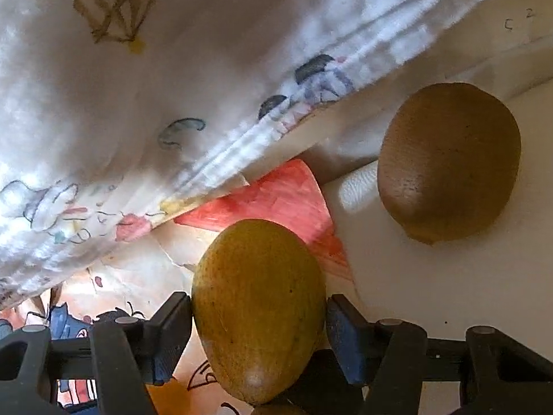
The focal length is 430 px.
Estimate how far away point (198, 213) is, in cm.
22.4
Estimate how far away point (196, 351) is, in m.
0.201
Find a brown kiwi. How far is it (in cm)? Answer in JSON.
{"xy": [448, 162], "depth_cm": 13.9}
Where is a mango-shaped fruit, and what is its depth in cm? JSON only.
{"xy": [259, 296], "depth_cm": 12.8}
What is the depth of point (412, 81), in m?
0.163
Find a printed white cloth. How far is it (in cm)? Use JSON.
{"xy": [60, 23], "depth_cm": 9.2}
